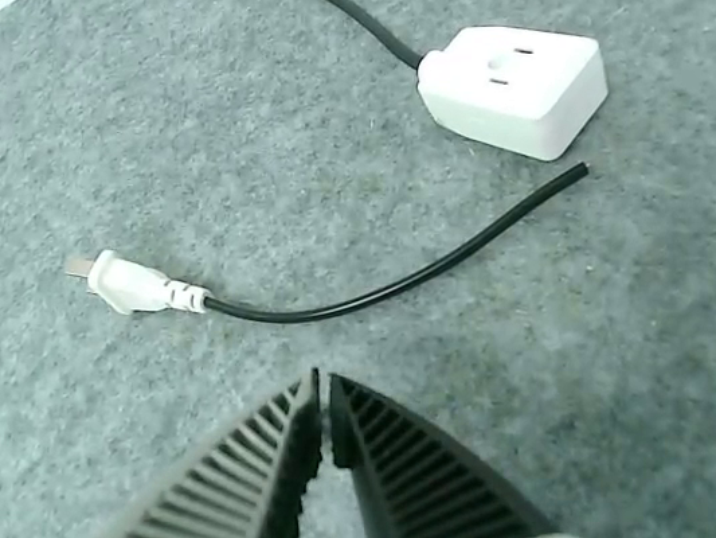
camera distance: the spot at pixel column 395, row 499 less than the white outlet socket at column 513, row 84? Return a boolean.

true

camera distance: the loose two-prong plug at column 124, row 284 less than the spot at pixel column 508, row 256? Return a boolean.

false

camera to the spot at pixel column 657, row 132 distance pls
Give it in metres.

0.165 metres

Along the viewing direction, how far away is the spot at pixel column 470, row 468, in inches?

3.8 inches

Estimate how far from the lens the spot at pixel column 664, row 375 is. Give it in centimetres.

14.3 centimetres

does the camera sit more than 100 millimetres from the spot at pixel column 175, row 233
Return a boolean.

true

